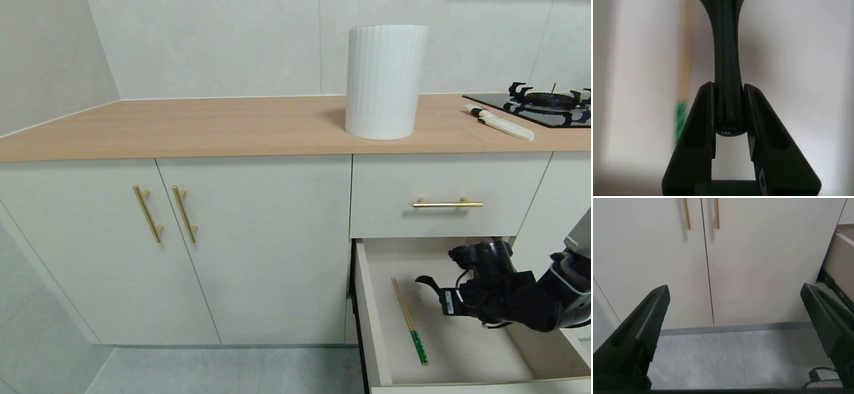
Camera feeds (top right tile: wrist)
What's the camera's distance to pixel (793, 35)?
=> Approximately 232mm
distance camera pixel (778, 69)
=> Approximately 232mm
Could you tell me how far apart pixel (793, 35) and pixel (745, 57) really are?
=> Approximately 61mm
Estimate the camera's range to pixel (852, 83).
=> Approximately 218mm
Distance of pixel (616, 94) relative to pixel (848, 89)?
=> Approximately 279mm
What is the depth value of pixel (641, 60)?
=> Approximately 248mm
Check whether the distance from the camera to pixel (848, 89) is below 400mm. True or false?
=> True
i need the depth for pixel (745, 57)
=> Approximately 237mm
